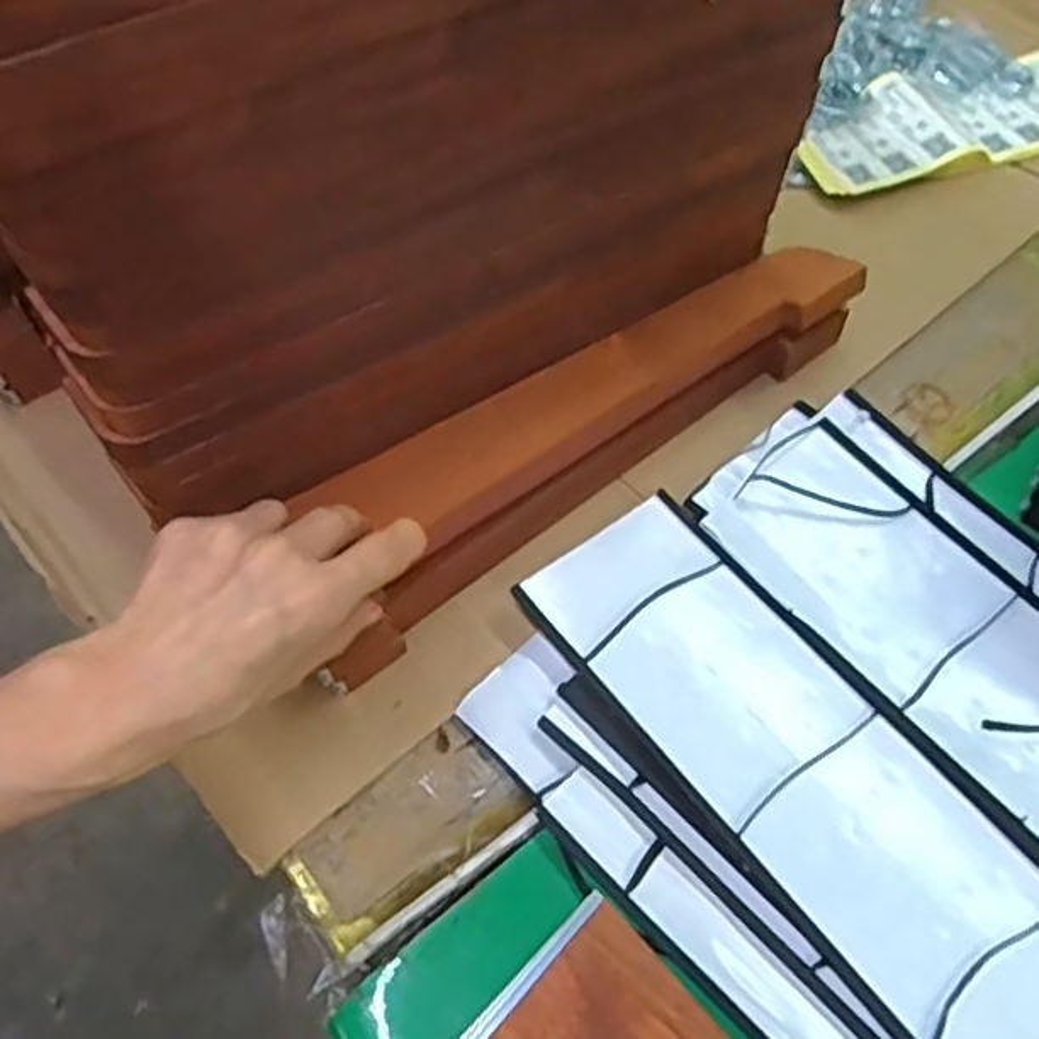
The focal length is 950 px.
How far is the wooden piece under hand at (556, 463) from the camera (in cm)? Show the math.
Opposite edges: (329, 672), (863, 284)
True size: about 33.7 cm
Size in pixels = sqrt((863 - 329)^2 + (672 - 284)^2) = 660 px
Distance from the camera = focal length * true size / size in pixels = 950 * 33.7 / 660 = 48.5 cm
